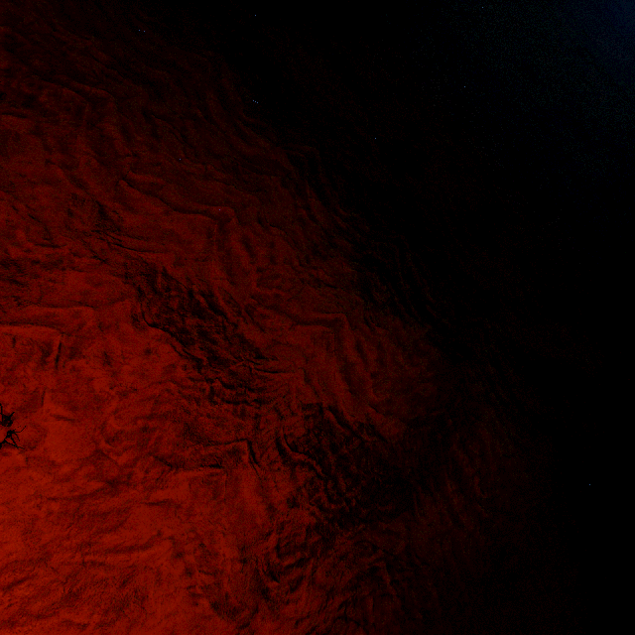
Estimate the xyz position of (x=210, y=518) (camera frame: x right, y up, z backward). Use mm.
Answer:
(-691, -1301, -2057)

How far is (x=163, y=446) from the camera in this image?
208 cm

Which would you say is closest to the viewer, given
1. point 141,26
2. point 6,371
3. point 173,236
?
point 6,371

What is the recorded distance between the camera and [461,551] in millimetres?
2705

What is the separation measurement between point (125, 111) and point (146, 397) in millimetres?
2488

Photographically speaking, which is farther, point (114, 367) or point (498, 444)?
point (498, 444)

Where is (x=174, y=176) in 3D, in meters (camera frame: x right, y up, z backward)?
(-1.26, 1.24, -2.78)

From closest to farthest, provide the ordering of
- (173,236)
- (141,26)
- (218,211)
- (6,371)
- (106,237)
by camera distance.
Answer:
(6,371)
(106,237)
(173,236)
(218,211)
(141,26)

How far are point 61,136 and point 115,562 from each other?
118 inches

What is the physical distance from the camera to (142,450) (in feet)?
6.68

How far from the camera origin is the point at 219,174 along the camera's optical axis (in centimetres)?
293

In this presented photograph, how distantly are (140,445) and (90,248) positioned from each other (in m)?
1.44

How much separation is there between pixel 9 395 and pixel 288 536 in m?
1.96

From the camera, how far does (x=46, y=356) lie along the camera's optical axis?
1.99m

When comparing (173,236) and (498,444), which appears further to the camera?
(498,444)

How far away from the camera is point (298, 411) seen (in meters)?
2.53

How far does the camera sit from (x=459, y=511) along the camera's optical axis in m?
2.81

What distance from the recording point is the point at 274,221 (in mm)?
3055

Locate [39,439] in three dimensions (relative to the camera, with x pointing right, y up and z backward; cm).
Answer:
(-163, -71, -186)

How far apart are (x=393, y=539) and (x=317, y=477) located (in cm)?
82

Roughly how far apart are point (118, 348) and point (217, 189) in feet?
5.35

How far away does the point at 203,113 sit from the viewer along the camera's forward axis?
123 inches
